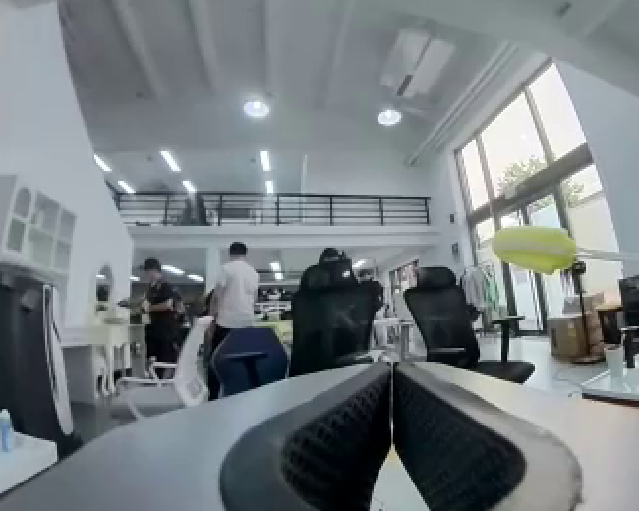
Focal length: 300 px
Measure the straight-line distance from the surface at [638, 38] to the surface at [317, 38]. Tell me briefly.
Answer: Around 433.4 centimeters, point to point.
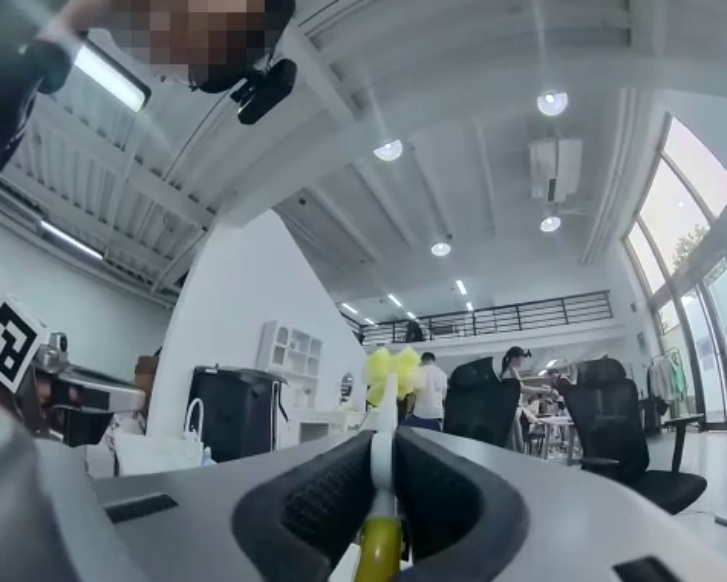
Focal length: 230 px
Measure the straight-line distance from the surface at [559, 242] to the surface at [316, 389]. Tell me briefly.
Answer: Around 631.7 centimeters, point to point.
